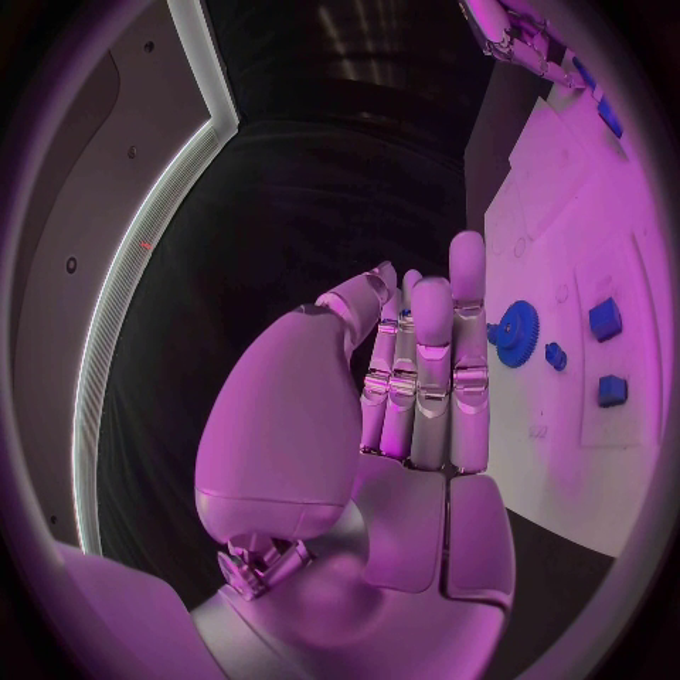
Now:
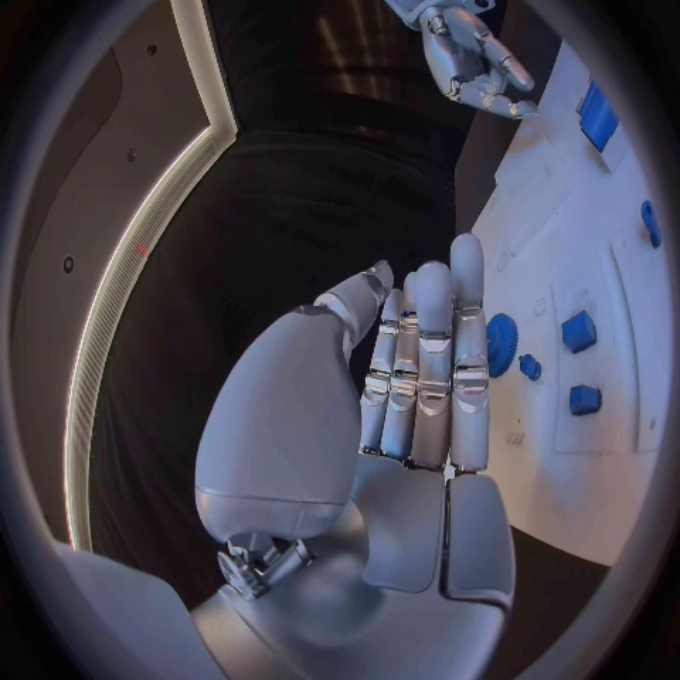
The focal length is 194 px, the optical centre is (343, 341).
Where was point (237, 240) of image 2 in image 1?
[241, 231]
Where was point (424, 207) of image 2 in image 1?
[431, 194]
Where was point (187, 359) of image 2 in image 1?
[193, 353]
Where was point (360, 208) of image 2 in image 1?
[366, 196]
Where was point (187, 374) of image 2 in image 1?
[194, 369]
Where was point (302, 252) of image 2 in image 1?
[308, 242]
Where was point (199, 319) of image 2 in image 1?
[204, 313]
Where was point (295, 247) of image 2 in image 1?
[301, 236]
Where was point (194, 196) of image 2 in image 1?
[197, 190]
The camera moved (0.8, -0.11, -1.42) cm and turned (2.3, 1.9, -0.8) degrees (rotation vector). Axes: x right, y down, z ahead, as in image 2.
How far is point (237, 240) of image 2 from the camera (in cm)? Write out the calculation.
Match in image 1: (241, 231)
Lens distortion: too large to triangulate
Depth by eye ≈ 78.5 cm
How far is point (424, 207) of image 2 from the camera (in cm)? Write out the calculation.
Match in image 1: (431, 194)
Lens distortion: too large to triangulate
Depth by eye ≈ 83.7 cm
